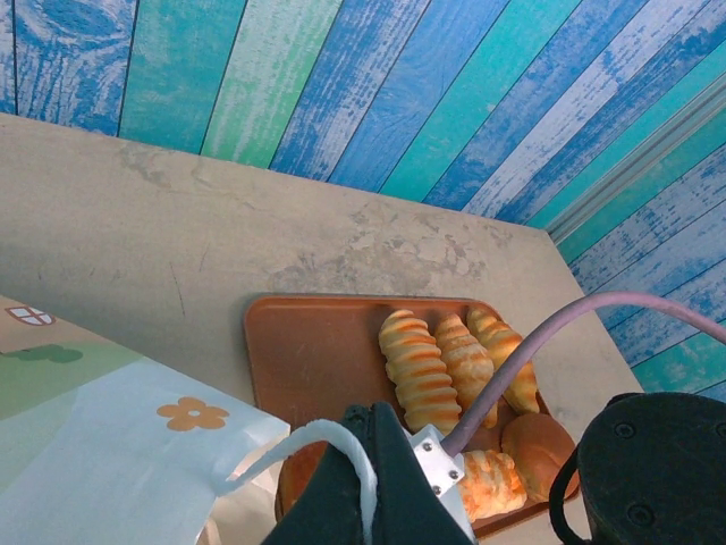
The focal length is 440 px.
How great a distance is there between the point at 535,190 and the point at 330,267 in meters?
0.50

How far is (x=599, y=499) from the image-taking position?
130 millimetres

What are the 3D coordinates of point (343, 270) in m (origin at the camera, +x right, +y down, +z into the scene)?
(-0.027, -0.003, 0.554)

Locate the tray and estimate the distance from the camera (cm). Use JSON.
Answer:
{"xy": [318, 352], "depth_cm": 45.8}

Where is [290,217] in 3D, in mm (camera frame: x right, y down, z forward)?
(-94, -71, 565)

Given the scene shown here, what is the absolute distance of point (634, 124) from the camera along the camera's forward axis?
76.9 centimetres

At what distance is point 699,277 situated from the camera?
0.74m

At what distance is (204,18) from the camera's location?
45.0 cm

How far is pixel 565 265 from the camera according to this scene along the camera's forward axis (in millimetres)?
876

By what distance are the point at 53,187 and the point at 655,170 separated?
3.072 ft

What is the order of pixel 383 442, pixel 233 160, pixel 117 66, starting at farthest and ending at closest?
pixel 233 160 → pixel 117 66 → pixel 383 442

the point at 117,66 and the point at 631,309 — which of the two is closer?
the point at 117,66

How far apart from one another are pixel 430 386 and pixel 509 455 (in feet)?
0.43

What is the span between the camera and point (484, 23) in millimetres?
542

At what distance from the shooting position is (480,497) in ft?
1.31

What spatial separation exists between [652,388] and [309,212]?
0.69 meters

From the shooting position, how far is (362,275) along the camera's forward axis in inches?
22.35

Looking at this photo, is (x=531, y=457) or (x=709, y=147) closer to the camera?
(x=531, y=457)
